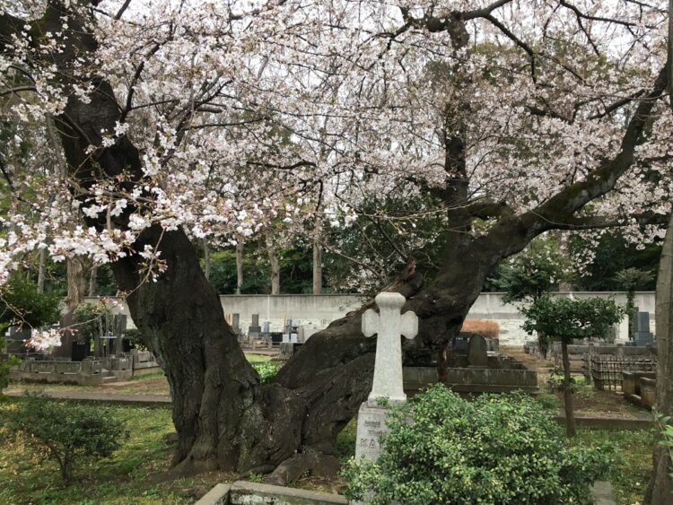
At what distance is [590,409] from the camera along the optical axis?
10.0m

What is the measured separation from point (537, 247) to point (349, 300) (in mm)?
10243

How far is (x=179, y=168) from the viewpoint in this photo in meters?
7.63

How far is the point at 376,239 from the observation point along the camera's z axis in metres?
12.3

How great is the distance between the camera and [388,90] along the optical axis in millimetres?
9672

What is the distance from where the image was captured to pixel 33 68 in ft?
21.5

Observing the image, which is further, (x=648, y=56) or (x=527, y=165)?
(x=527, y=165)

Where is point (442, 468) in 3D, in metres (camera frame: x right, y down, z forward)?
(0.72, 1.46, 3.35)

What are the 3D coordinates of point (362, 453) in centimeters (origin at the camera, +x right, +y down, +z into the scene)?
(23, 183, 452)

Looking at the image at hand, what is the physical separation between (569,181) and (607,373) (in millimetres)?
5449

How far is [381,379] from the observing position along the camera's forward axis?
4766 mm

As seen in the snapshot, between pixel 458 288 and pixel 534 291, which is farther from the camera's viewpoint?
pixel 534 291

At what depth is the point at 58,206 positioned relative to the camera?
591 cm

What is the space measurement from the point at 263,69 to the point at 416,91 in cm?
289

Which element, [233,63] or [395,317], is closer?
[395,317]

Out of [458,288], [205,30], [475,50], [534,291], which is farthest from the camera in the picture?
[534,291]

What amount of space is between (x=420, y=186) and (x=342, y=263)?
6288mm

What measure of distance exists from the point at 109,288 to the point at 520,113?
34.2m

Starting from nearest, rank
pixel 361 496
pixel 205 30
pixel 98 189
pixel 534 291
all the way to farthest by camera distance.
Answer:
1. pixel 361 496
2. pixel 98 189
3. pixel 205 30
4. pixel 534 291

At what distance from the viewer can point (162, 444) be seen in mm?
7840

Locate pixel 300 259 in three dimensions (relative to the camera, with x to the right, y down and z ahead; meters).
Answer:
(-2.50, 0.49, 34.09)

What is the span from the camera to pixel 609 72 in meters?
9.80

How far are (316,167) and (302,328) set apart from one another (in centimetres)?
1681
